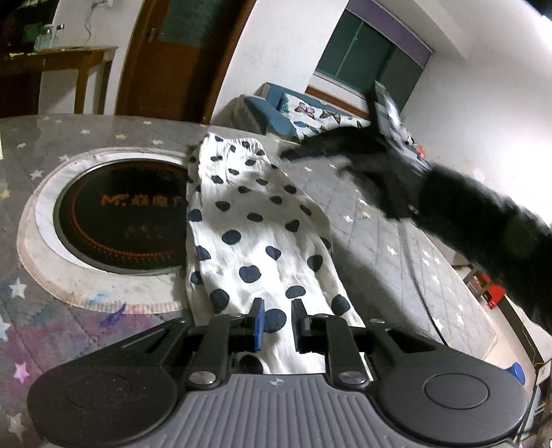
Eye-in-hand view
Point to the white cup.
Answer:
No white cup in view, so I can't say.
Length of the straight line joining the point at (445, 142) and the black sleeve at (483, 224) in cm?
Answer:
339.6 centimeters
